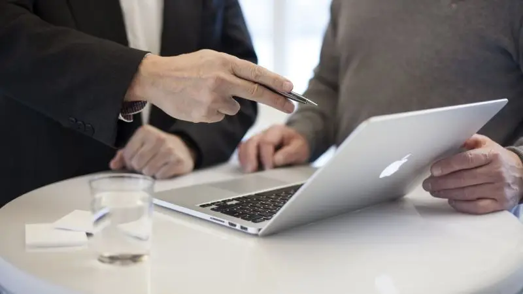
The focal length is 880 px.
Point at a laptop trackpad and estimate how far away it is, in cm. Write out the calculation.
Pixel: (249, 184)
Edges: (208, 185), (287, 182)
Apparent size = sqrt((287 - 208)^2 + (185 - 182)^2) = 79 px
Actual size: about 10.0 cm
Depth = focal length * actual size / apparent size = 880 * 10.0 / 79 = 111.4 cm
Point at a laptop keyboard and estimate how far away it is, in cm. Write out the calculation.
Pixel: (254, 204)
Edges: (199, 206), (301, 185)
Apparent size = sqrt((301 - 199)^2 + (206 - 185)^2) = 104 px
Actual size: about 11.4 cm
Depth = focal length * actual size / apparent size = 880 * 11.4 / 104 = 96.5 cm
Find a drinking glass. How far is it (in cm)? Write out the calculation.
Pixel: (121, 217)
Edges: (121, 263), (122, 174)
Apparent size = sqrt((122 - 121)^2 + (263 - 174)^2) = 89 px
Actual size: about 8.3 cm
Depth = focal length * actual size / apparent size = 880 * 8.3 / 89 = 82.1 cm
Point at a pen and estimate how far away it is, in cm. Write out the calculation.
Pixel: (295, 97)
Edges: (266, 87), (317, 104)
Apparent size = sqrt((317 - 266)^2 + (104 - 87)^2) = 54 px
Actual size: about 5.6 cm
Depth = focal length * actual size / apparent size = 880 * 5.6 / 54 = 91.3 cm
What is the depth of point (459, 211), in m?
0.975
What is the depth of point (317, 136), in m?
1.336
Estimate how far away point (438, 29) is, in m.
1.247
